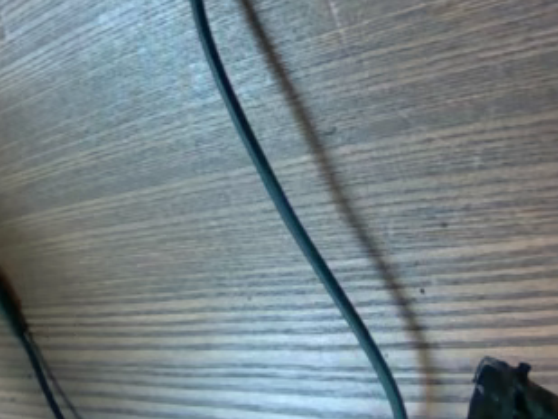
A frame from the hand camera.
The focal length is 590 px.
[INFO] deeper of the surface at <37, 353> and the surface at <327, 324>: The surface at <37, 353>.
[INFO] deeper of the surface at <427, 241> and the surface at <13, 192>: The surface at <13, 192>.
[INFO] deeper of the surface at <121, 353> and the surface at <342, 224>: The surface at <121, 353>.
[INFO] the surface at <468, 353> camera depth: 7.2 inches.
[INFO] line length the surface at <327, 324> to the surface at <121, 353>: 4.2 inches.
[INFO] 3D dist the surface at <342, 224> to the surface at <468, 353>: 2.0 inches.
